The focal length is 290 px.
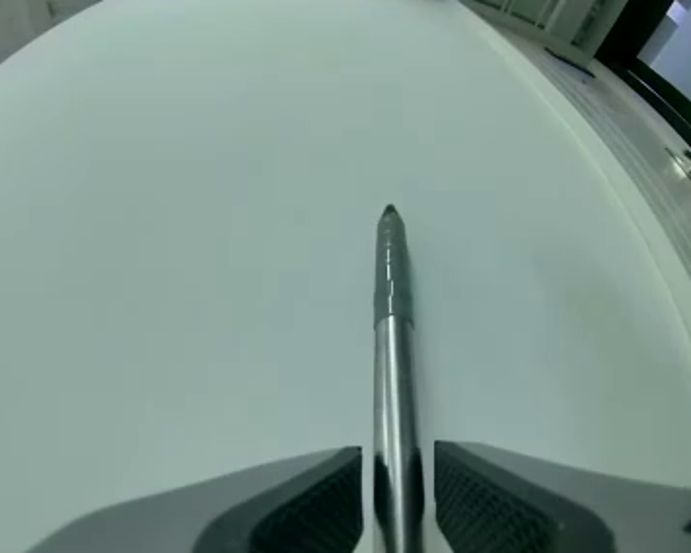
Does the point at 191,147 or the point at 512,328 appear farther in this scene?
the point at 191,147

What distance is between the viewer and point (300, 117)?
0.973 ft

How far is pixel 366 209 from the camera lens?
22.8 cm

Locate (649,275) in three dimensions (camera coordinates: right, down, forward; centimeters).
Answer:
(35.6, -0.8, 23.6)

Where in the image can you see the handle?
(392, 367)

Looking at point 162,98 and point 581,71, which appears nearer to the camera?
point 162,98

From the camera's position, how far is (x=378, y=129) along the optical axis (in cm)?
29.9

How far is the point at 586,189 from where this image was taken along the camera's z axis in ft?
1.006

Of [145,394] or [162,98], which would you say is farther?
[162,98]

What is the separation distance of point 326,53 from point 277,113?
217mm

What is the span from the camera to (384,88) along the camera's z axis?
0.362 m

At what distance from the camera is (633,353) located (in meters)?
0.179

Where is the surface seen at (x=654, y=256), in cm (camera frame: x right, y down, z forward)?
(39.4, -3.6, 25.2)

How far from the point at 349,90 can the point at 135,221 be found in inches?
11.17

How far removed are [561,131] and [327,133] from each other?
16.61 inches

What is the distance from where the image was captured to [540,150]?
341mm

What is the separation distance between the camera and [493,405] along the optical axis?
0.152m

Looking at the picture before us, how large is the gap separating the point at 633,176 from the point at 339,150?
692mm
